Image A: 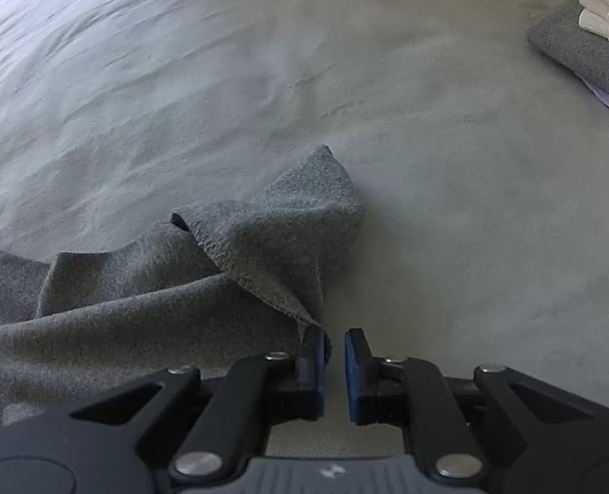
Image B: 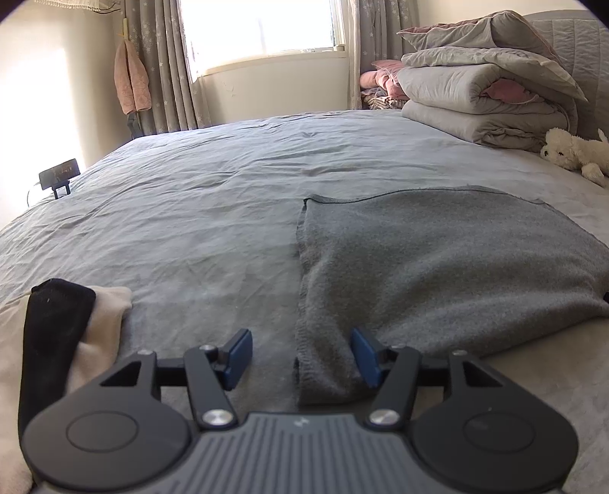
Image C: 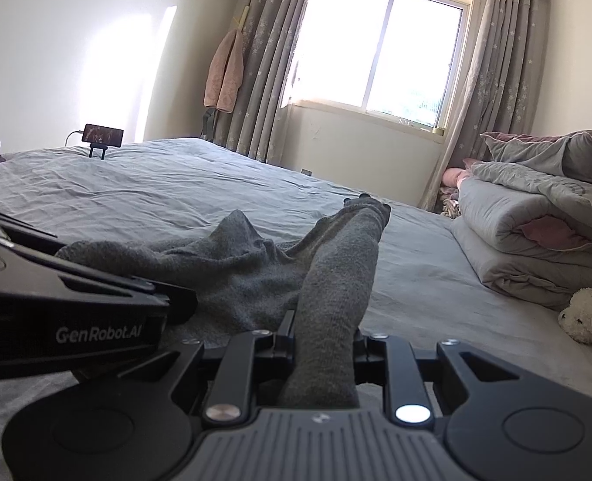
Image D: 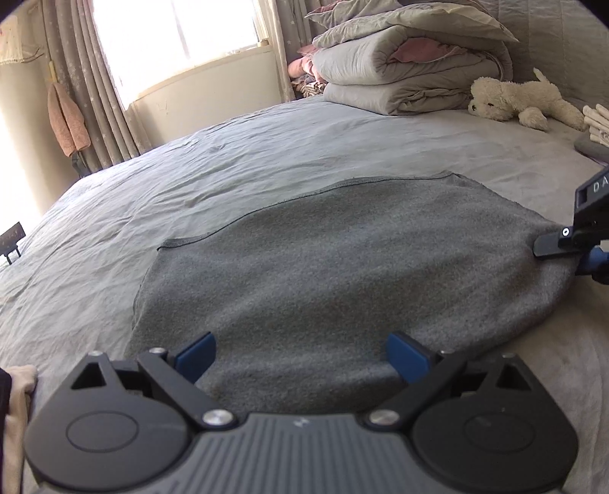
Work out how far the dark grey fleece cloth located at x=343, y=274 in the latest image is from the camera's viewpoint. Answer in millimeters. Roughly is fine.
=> The dark grey fleece cloth located at x=343, y=274 in the latest image sits about 195 millimetres away.
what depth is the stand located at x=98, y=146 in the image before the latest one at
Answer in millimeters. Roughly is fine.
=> About 1008 millimetres from the camera.
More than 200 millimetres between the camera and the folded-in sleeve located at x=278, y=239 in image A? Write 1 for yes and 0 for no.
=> 0
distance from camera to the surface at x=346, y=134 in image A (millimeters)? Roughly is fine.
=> It's about 254 millimetres away.
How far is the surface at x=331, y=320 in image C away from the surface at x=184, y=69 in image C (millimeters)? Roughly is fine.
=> Looks like 2755 millimetres.
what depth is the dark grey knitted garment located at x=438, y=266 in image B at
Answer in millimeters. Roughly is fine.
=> The dark grey knitted garment located at x=438, y=266 in image B sits about 196 millimetres away.
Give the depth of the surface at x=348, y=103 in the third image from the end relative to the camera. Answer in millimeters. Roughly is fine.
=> Roughly 2148 millimetres.
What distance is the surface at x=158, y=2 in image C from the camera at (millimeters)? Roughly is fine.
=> I'd say 1713 millimetres.
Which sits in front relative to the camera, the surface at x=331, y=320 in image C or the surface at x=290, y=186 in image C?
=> The surface at x=331, y=320 in image C is closer.
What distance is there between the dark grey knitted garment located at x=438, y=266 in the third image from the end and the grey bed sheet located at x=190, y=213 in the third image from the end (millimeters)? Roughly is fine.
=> Somewhere around 306 millimetres.
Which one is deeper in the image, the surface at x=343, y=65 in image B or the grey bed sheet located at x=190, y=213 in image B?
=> The surface at x=343, y=65 in image B is the more distant one.
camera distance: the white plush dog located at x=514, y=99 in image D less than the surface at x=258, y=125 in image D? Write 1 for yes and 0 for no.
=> 1
